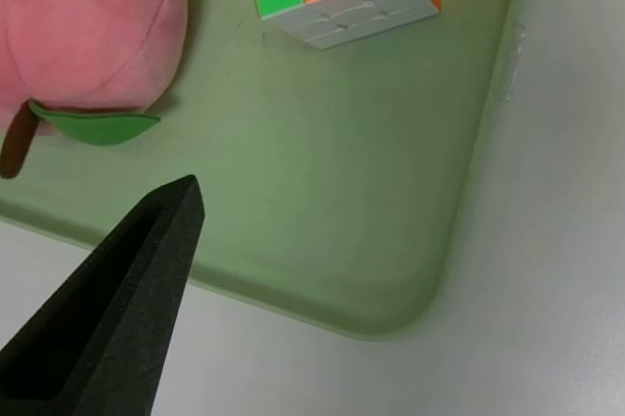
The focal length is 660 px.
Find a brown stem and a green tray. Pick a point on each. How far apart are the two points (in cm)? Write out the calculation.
Brown stem: pixel (19, 132), depth ≈ 26.6 cm
Green tray: pixel (323, 135), depth ≈ 28.7 cm
Gap across the image ≈ 12.1 cm
Depth gap = 28.7 − 26.6 = 2.1 cm
Total distance = √(gap across the image² + depth gap²) = √(12.1² + 2.1²) = 12.3 cm
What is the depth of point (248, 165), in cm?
29.7
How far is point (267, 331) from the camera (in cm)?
30.0
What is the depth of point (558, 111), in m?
0.260
